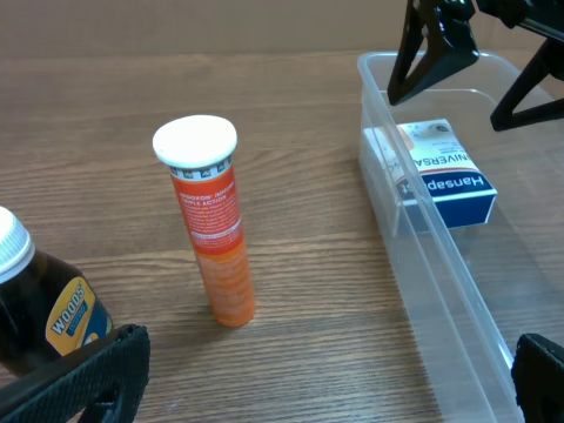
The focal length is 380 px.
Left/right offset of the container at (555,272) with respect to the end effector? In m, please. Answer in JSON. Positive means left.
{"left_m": -0.169}

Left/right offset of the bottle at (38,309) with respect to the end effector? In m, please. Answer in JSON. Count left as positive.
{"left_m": 0.129}

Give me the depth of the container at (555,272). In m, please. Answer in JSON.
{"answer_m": 0.285}

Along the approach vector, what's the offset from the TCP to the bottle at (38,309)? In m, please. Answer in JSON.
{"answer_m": 0.060}

